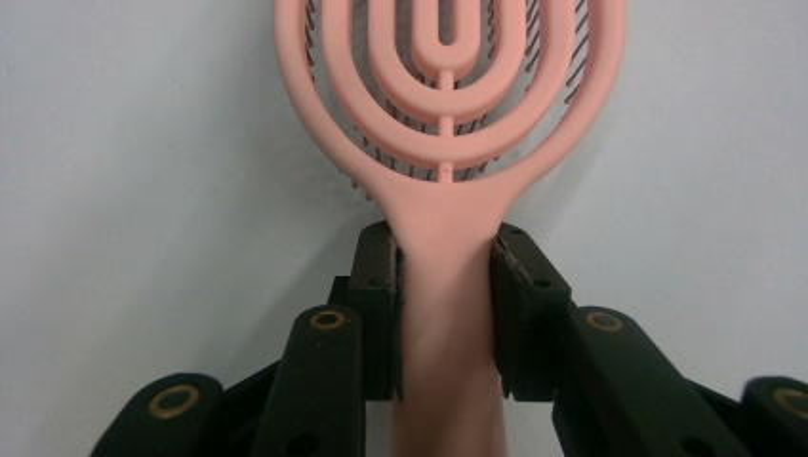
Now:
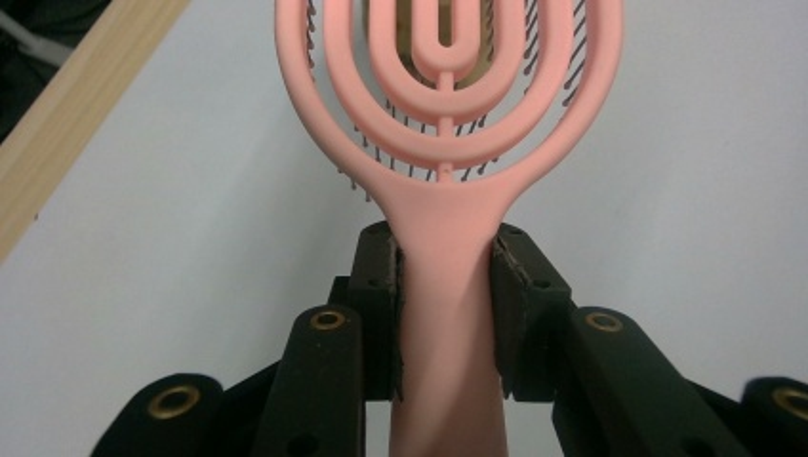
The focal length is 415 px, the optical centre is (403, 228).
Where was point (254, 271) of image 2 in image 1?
[151, 49]
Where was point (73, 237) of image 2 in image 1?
out of view
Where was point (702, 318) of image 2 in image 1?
out of view
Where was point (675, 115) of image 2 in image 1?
out of view
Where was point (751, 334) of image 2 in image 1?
out of view
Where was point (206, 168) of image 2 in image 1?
out of view
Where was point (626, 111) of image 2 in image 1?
out of view
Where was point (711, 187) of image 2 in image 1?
out of view
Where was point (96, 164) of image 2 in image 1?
out of view
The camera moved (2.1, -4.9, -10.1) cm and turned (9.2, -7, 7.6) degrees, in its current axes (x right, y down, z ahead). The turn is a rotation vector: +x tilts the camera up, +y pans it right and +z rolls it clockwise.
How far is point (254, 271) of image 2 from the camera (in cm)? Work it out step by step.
In image 1: (151, 49)
Lens distortion: small
Without the rotation = (151, 49) rotated by (-9.2, 7, -7.6) degrees = (211, 159)
Shift in y = 159 - 271 = -112 px
Pixels from centre = 159 - 228 = -69 px
Depth = (focal length * move down - pixels from centre * move ahead) / shift = (415 * (-4.9) - (-69) * (-10.1)) / (-112) = (-2033.5 - 696.9) / (-112) = -2730.4 / (-112) = 24.4 cm
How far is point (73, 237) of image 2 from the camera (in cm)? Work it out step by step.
In image 1: out of view, so can't triangulate
Estimated depth ≈ 26.4 cm
